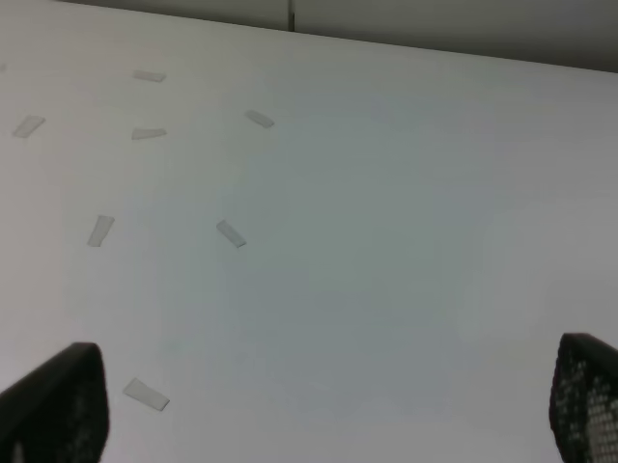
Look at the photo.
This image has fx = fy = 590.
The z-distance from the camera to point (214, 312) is 393 millimeters.
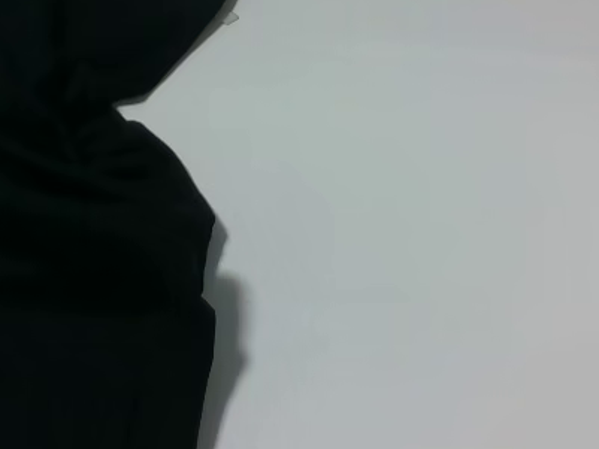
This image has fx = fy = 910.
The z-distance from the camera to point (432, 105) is 495 millimeters.
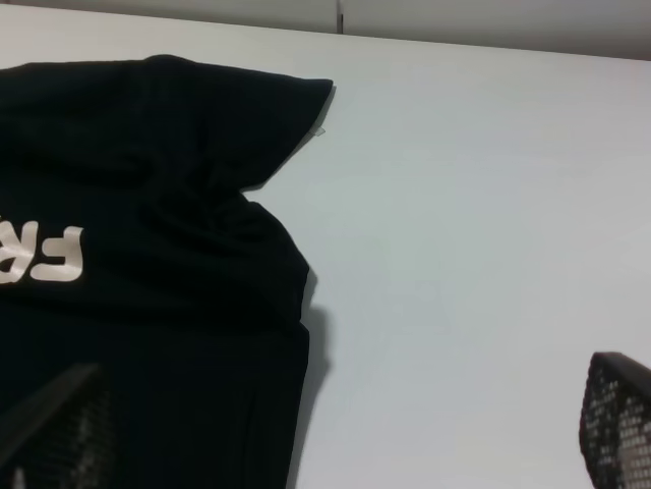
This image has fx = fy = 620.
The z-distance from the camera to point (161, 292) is 434 millimeters.
